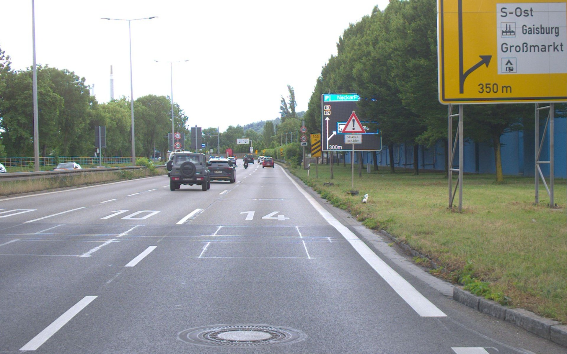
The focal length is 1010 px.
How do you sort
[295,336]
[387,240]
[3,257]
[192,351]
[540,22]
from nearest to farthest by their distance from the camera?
[192,351]
[295,336]
[3,257]
[387,240]
[540,22]

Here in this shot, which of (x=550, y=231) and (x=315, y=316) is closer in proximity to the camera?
(x=315, y=316)

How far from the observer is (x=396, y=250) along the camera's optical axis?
16.6 m

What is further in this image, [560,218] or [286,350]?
[560,218]

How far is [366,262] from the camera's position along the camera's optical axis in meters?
14.5

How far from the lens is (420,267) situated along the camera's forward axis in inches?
558

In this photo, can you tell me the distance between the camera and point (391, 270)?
44.3 feet

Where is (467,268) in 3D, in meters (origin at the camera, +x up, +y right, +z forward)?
(-1.19, 2.36, 12.82)

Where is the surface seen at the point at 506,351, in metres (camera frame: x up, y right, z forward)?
(-1.38, 1.75, 7.88)

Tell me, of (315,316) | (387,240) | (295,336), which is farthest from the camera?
(387,240)

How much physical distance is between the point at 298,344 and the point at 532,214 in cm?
1365

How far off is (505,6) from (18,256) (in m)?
12.6

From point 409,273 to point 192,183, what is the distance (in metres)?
31.6

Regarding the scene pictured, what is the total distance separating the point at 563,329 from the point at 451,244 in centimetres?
757

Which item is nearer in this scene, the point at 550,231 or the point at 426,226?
the point at 550,231

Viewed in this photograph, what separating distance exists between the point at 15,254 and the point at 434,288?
664 cm

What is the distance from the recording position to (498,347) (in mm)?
8060

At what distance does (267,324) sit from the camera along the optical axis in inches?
357

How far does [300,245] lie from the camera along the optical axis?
17.3m

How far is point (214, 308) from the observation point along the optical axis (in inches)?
397

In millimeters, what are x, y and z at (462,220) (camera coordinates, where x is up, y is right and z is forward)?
(-946, 3626, 20318)

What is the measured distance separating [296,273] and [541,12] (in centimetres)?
1181

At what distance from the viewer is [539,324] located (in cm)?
851
